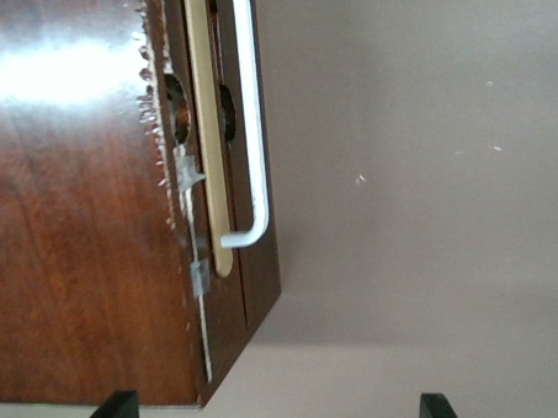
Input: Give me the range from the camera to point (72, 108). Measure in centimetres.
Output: 26.0
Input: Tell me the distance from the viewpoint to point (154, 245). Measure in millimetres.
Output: 263
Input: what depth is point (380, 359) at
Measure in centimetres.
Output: 46.3
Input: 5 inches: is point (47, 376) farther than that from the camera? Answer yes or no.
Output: yes
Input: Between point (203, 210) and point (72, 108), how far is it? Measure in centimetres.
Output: 9.0
